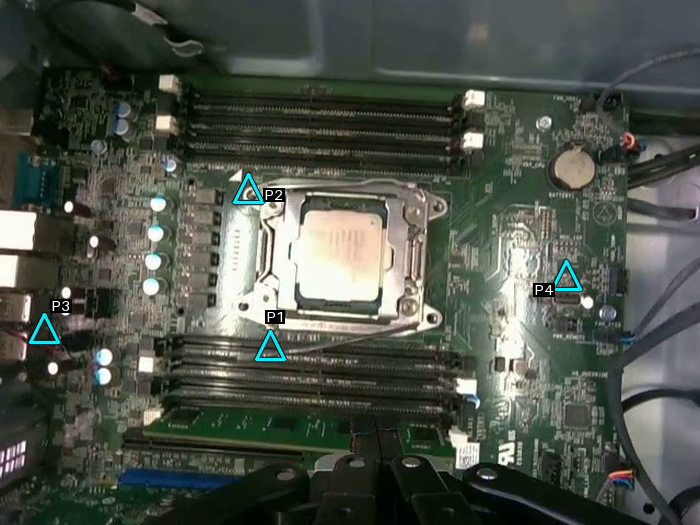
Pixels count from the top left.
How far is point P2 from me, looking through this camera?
Somewhere near 21.9 cm.
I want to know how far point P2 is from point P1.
Estimated: 7.9 cm.
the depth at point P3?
It's about 21.3 cm away.
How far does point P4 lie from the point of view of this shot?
21.7 cm from the camera.
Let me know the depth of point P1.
It's roughly 21.5 cm from the lens.
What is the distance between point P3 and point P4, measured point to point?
The distance is about 26.1 cm.
